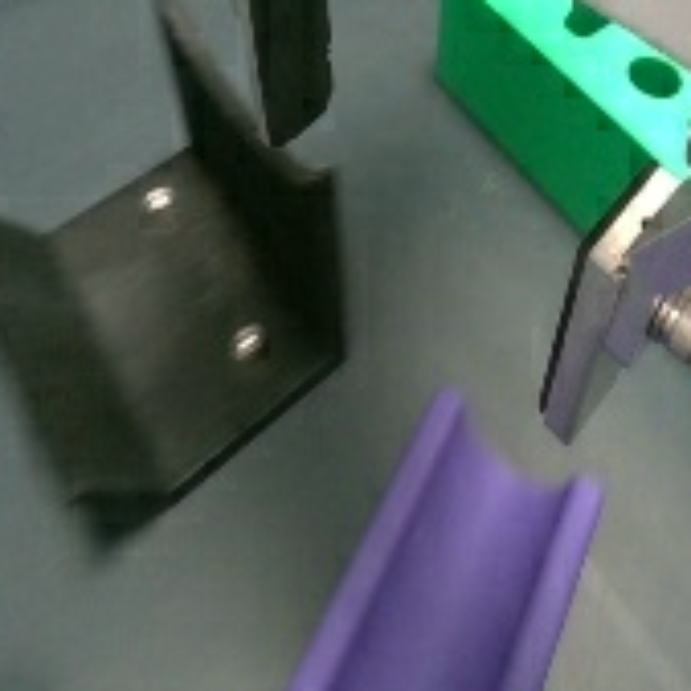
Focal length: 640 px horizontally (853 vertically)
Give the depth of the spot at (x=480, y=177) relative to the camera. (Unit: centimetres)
roughly 30.2 cm
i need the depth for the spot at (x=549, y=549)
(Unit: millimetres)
roughly 182 mm
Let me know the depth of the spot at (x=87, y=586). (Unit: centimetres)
roughly 22.1 cm
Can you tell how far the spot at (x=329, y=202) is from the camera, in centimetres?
roughly 20.5 cm
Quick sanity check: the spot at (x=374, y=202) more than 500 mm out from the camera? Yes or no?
no
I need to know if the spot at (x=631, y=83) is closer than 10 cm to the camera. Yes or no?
no
